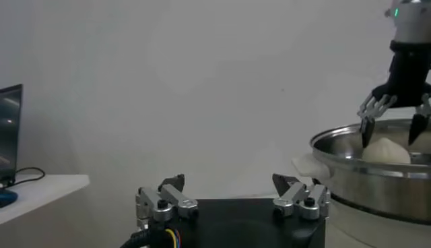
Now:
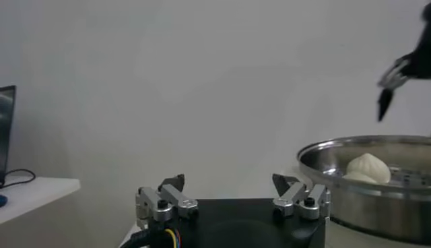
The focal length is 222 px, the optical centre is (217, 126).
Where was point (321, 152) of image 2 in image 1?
[335, 139]
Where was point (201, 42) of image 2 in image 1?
[204, 32]
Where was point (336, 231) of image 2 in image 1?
[356, 218]
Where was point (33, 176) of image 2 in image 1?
[42, 174]
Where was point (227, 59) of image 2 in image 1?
[233, 49]
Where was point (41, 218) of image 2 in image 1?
[52, 216]
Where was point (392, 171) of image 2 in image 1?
[411, 155]
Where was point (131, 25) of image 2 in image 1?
[134, 18]
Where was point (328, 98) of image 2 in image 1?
[338, 85]
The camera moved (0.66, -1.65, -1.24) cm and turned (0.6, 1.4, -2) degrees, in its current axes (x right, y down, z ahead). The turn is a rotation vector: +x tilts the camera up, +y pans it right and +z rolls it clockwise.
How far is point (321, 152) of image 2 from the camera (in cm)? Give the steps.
Match in image 1: (335, 139)
Lens distortion: small
Without the rotation = (335, 139) rotated by (-0.6, -1.4, 2) degrees = (328, 145)
Shift in x = 328 - 321 = 7 px, too small to triangulate
Estimated depth ≈ 49.9 cm
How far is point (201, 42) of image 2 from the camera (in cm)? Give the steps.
Match in image 1: (204, 32)
Lens distortion: small
Without the rotation = (204, 32) rotated by (-0.6, -1.4, 2) degrees = (202, 34)
Shift in y = 34 - 42 = -8 px, too small to triangulate
Estimated depth ≈ 65.5 cm
